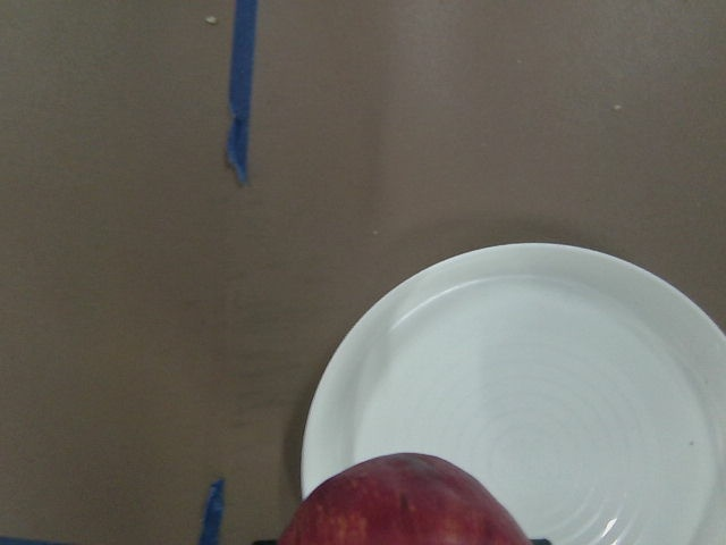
Input: does the camera sit more than 0.14m from the surface at 566,156
Write 1 for yes and 0 for no.
Output: 1
Input: Calculate the distance from the surface at 271,195 to the surface at 585,461. Answer in meters. A rough figure will do.
Output: 0.18
Input: Range to the surface at 52,288, in meters? A rough figure will do.
Output: 0.23
